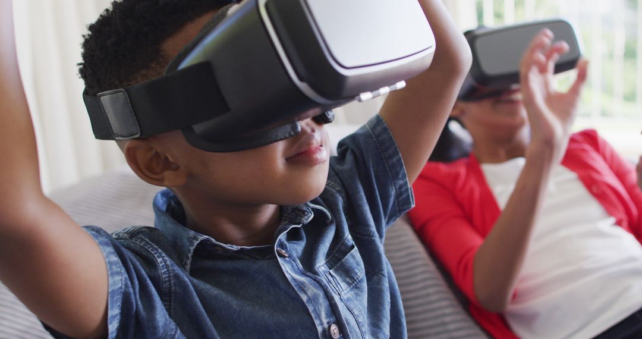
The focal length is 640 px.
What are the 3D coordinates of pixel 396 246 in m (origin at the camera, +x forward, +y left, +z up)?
(1.18, -0.14, -0.14)

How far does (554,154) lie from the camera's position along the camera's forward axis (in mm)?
1074

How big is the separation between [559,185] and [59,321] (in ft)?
3.35

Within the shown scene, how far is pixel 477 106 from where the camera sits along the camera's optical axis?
1.37 meters

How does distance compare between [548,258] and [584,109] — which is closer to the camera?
[548,258]

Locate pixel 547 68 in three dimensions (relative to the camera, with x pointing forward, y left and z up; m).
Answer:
(1.08, -0.38, 0.17)

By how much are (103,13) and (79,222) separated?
53 cm

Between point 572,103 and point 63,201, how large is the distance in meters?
0.91

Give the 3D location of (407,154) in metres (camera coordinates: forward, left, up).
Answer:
(0.79, -0.11, 0.02)

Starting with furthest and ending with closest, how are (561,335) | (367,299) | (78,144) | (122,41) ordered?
(78,144)
(561,335)
(367,299)
(122,41)

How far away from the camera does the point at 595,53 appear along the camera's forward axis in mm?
2113

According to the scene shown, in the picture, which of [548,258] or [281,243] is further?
[548,258]

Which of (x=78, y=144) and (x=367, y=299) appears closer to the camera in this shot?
(x=367, y=299)

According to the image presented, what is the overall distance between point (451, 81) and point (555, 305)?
1.82ft

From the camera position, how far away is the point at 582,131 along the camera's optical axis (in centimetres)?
138

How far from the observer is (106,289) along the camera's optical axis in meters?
0.56

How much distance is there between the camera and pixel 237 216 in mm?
704

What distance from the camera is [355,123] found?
1979mm

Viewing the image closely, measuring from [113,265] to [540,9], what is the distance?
1.84 meters

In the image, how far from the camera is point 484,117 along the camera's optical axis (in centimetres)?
138

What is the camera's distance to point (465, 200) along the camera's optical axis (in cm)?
128

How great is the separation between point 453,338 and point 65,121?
1.38 m

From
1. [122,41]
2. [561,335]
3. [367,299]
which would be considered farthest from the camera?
[561,335]
